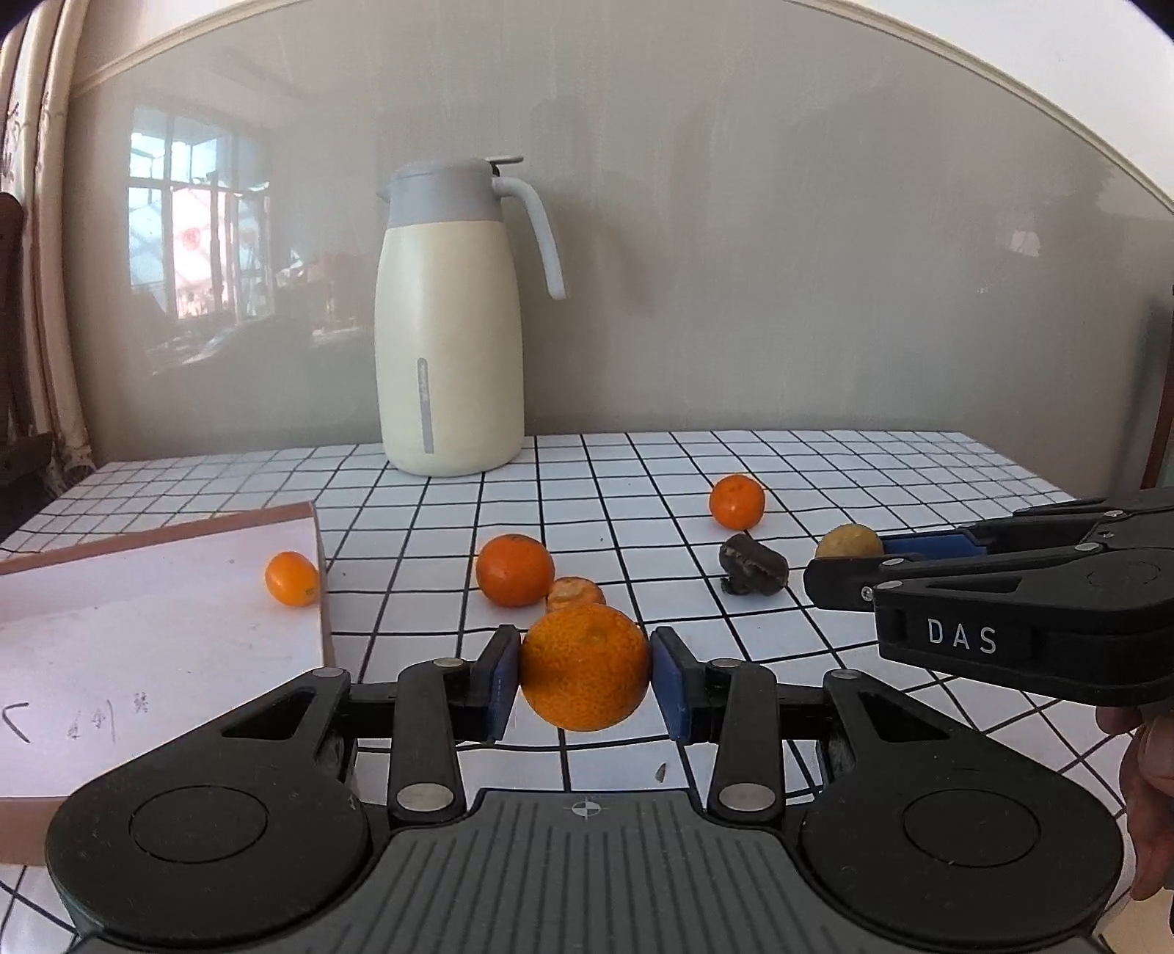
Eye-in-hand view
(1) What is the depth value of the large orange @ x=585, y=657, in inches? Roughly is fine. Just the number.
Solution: 5
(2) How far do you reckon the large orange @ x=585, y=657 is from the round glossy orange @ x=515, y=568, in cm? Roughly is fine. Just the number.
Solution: 15
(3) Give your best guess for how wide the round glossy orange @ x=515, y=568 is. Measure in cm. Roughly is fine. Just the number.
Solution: 4
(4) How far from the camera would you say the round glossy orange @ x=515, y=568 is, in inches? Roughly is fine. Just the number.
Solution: 11
